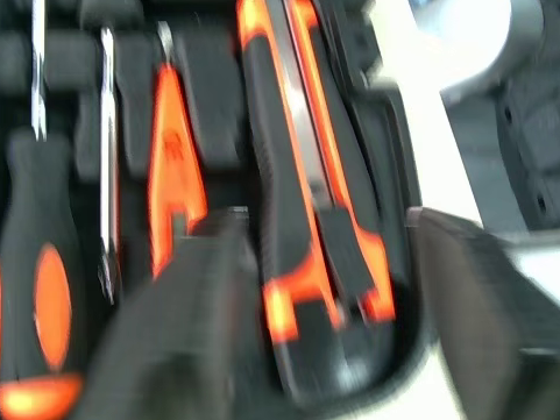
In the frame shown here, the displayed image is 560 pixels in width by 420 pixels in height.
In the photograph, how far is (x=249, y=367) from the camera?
13.1 centimetres

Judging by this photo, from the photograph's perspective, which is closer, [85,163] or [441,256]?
[441,256]

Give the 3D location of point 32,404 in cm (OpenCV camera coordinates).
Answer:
(-6.4, 5.0, 12.0)

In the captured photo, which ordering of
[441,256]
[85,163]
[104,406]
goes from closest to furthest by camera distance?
[104,406] → [441,256] → [85,163]

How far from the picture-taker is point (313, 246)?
0.13 meters

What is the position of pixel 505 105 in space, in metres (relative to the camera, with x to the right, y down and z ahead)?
(0.172, -0.080, 0.343)

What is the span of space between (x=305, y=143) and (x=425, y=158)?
2.44 inches

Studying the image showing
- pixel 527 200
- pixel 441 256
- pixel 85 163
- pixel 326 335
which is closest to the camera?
pixel 441 256

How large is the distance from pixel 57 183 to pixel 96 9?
63 millimetres

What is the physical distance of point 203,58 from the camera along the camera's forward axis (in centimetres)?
15.9

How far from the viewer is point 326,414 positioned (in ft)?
0.41

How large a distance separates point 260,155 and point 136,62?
0.178 feet

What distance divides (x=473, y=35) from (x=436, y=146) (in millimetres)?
206

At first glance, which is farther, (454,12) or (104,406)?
(454,12)

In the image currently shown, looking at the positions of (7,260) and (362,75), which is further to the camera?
(362,75)

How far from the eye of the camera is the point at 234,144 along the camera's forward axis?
153 millimetres

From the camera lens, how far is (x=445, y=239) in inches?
3.58

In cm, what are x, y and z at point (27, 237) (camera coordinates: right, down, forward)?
(-7.2, 0.8, 13.2)

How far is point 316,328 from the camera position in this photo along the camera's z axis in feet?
0.41

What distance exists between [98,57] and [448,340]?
5.48 inches

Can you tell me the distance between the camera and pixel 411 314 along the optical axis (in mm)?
139

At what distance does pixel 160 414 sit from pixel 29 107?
122 millimetres

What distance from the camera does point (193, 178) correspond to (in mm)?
146
